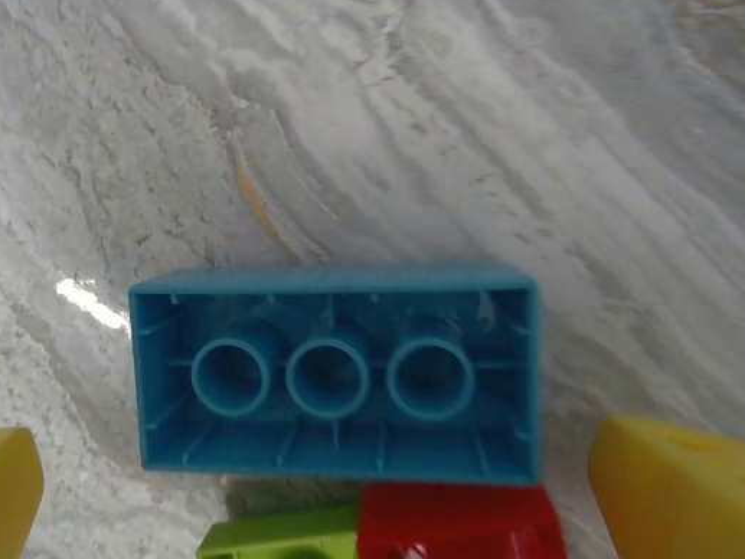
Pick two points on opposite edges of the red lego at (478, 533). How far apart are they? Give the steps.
Physical size: about 3.2 cm
Edges: (358, 533), (561, 533)
Size in pixels = 561 - 358 = 203 px
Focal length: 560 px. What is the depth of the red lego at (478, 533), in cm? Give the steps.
Distance from the camera = focal length * physical size / size in pixels = 560 * 3.2 / 203 = 8.8 cm
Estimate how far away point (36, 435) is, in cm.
12.4
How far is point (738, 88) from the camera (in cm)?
9.5
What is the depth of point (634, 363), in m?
0.102
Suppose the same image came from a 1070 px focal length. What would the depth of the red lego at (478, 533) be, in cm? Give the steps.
Distance from the camera = focal length * physical size / size in pixels = 1070 * 3.2 / 203 = 16.9 cm
